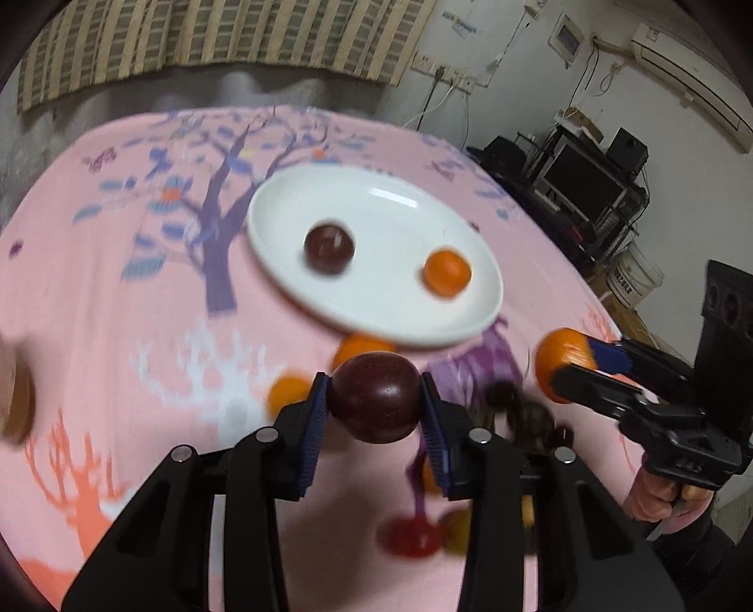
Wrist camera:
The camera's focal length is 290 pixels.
Question: With the camera as the reference point, is the small orange at (445, 273) closer or farther than the dark purple plum?
Answer: Farther.

Question: If the robot picked up the white oval plate at (404, 212) and set it down at the dark purple plum, would the object move farther from the camera or closer to the camera?
Answer: Closer.

Question: Would carrying the red fruit at (409, 537) to the white oval plate at (404, 212) move it farther from the camera or closer to the camera?
Answer: Farther.

Question: With respect to the image's vertical axis, is the small orange at (445, 273) displaced down or up from the red fruit at (409, 537)?
Answer: Up.

Question: In this photo, would you say the red fruit at (409, 537) is down or up from the white oval plate at (404, 212)?
Answer: Down.

Question: To be placed on the dark purple plum, does the white oval plate at (404, 212) have to go down or up in the frame?
Answer: Down.

